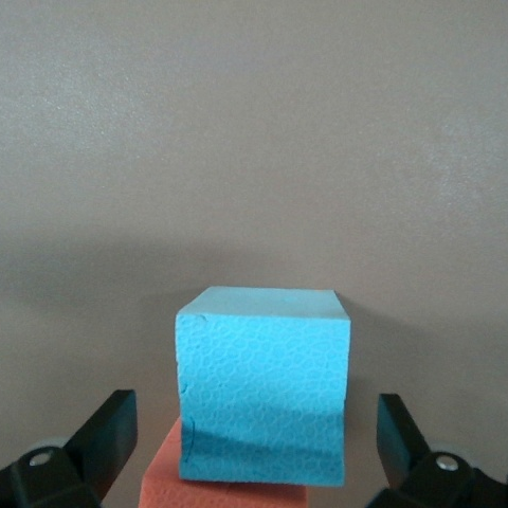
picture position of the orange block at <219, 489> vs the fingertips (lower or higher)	lower
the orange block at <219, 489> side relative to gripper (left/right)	left
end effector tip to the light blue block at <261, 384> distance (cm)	4.4
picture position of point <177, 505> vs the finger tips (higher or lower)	lower
